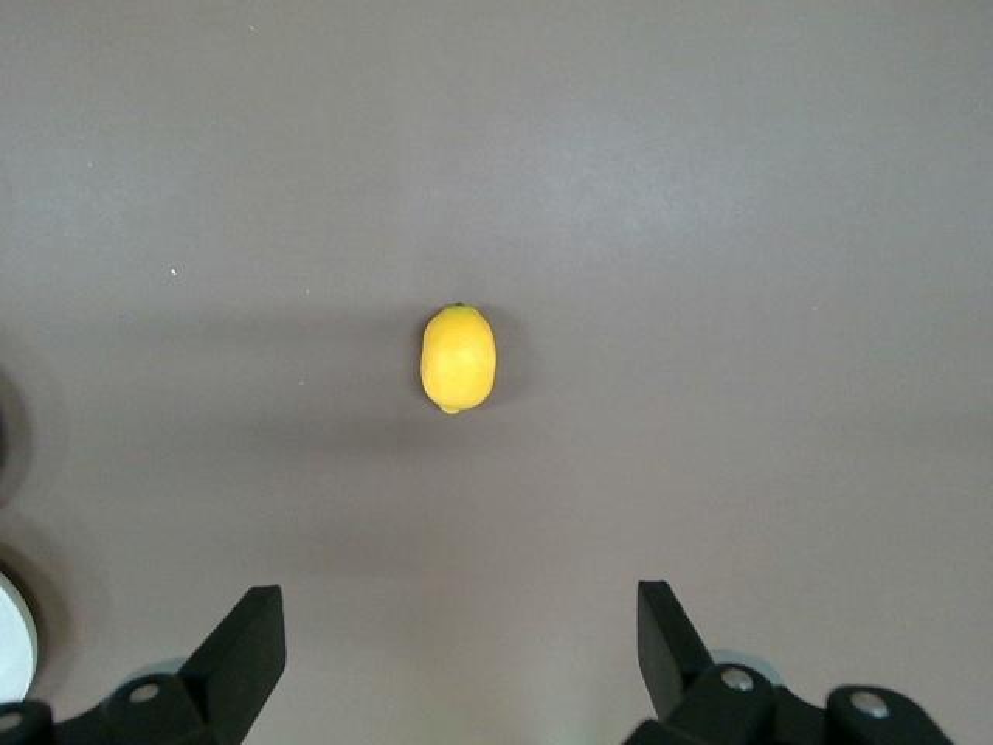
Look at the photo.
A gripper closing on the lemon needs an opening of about 5.8 cm.
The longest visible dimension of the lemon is 8.8 cm.
